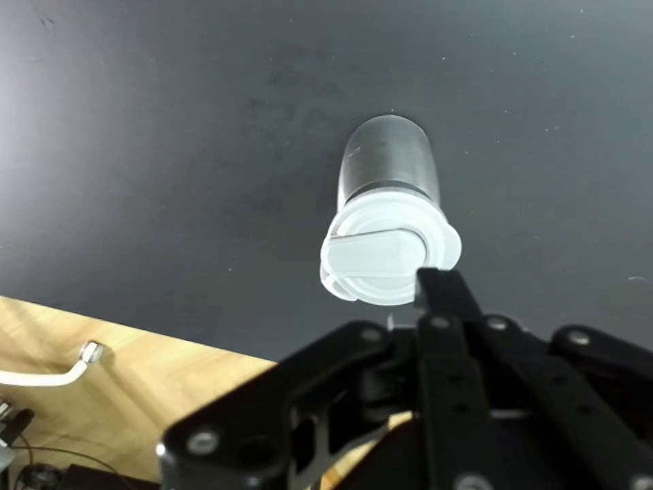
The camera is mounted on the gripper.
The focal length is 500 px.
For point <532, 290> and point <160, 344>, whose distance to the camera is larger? Point <160, 344> is the farther one.
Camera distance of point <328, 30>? Point <328, 30> sits about 50.5 centimeters away.
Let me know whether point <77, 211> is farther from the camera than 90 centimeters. No.
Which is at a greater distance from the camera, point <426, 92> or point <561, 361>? Point <426, 92> lies farther out.
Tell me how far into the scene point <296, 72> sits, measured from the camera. Approximately 52.6 centimeters.
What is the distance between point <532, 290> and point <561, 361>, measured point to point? About 54.9 centimeters, straight-line.
